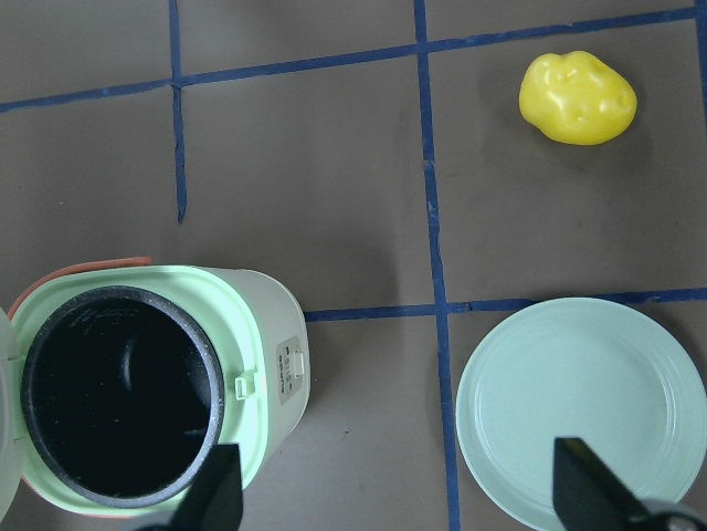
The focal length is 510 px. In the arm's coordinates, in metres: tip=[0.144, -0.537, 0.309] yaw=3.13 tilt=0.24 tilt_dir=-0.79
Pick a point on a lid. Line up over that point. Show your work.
Lid: pixel (11, 448)
Going straight down, the gripper lands at: (429, 352)
Gap right in the picture ≈ -0.264 m
Gap up in the picture ≈ -0.043 m
Picture right, in the arm's axes = (cos(yaw), sin(yaw)) = (cos(3.13), sin(3.13)) = (-1.000, 0.012)
Picture up, in the arm's axes = (-sin(yaw), cos(yaw)) = (-0.012, -1.000)
Move = gap right · picture right + gap up · picture up = -0.264 · (-1.000, 0.012) + (-0.043) · (-0.012, -1.000) = (0.265, 0.040) m
New position = tip + move = (0.144, -0.537) + (0.265, 0.040) = (0.409, -0.497) m
Length of the move = √(0.265² + 0.040²) = 0.268 m
Lined up before the move (within 0.02 m)? 0.268 ≥ 0.02, so no
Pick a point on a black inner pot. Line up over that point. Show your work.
Black inner pot: pixel (124, 381)
Going straight down, the gripper lands at: (429, 352)
Gap right in the picture ≈ -0.251 m
Gap up in the picture ≈ -0.015 m
Picture right, in the arm's axes = (cos(yaw), sin(yaw)) = (cos(3.13), sin(3.13)) = (-1.000, 0.012)
Picture up, in the arm's axes = (-sin(yaw), cos(yaw)) = (-0.012, -1.000)
Move = gap right · picture right + gap up · picture up = -0.251 · (-1.000, 0.012) + (-0.015) · (-0.012, -1.000) = (0.251, 0.012) m
New position = tip + move = (0.144, -0.537) + (0.251, 0.012) = (0.395, -0.525) m
Length of the move = √(0.251² + 0.012²) = 0.251 m
Lined up before the move (within 0.02 m)? 0.251 ≥ 0.02, so no
